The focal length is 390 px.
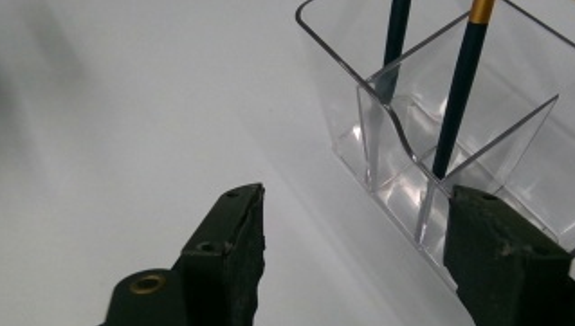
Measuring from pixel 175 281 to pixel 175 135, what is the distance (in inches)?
8.71

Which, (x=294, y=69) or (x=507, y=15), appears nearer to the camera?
(x=507, y=15)

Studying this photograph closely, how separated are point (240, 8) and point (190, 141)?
124 mm

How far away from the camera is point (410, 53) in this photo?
0.145 meters

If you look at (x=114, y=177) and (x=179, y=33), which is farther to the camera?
(x=179, y=33)

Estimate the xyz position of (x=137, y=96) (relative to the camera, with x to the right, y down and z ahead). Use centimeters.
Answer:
(-11.2, -5.0, 30.7)

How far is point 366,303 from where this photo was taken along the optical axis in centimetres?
19.5

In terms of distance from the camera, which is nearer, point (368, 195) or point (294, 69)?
point (368, 195)

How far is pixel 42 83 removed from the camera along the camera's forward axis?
34.2 centimetres

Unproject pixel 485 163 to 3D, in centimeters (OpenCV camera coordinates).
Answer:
(7.6, 0.0, 14.5)

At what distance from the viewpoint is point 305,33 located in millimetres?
156

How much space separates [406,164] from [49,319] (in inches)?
8.98

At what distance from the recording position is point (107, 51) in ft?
1.120

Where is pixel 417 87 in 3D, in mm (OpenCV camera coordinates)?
(56, -33, 167)

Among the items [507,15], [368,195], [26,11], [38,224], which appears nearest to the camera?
[507,15]

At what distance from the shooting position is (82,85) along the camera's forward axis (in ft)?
1.080

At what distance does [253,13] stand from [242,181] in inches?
5.78

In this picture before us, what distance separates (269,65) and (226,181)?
9.3cm

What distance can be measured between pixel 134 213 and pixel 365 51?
0.174 meters

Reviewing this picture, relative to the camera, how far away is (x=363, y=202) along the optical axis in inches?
8.69

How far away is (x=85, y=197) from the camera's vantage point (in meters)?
0.274

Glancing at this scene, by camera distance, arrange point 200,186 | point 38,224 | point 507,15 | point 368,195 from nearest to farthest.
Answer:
1. point 507,15
2. point 368,195
3. point 200,186
4. point 38,224

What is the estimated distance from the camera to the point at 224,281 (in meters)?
0.071
